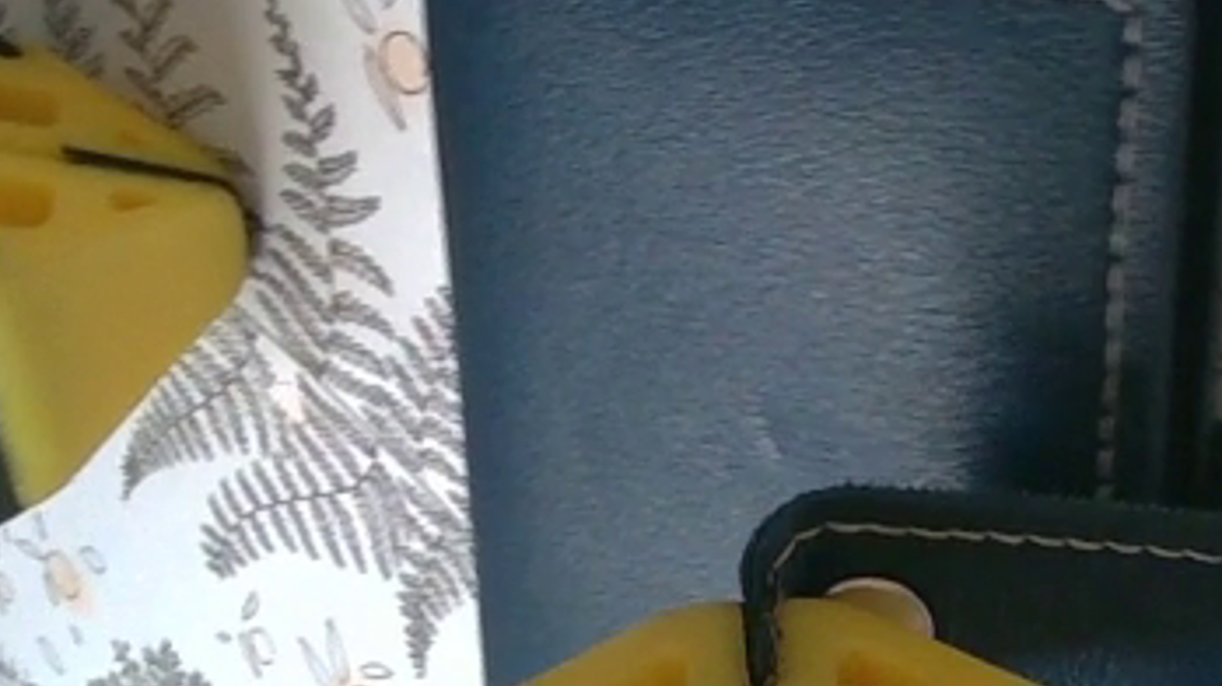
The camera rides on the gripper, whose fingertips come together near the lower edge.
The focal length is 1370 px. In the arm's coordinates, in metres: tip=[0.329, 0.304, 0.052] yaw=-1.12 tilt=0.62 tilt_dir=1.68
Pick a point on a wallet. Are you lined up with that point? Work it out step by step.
Wallet: pixel (838, 190)
Going straight down, the gripper lands at: (908, 535)
Error right in the image ≈ -0.005 m
Error up in the image ≈ 0.029 m
Image right, in the arm's axes = (cos(yaw), sin(yaw)) = (cos(-1.12), sin(-1.12)) = (0.436, -0.900)
Image up, in the arm's axes = (-sin(yaw), cos(yaw)) = (0.900, 0.436)
Move = error right · image right + error up · image up = -0.005 · (0.436, -0.900) + 0.029 · (0.900, 0.436) = (0.024, 0.017) m
New position = tip + move = (0.329, 0.304) + (0.024, 0.017) = (0.353, 0.321) m
Length of the move = √(0.024² + 0.017²) = 0.029 m
Lined up (within 0.02 m)? 0.029 ≥ 0.02, so no
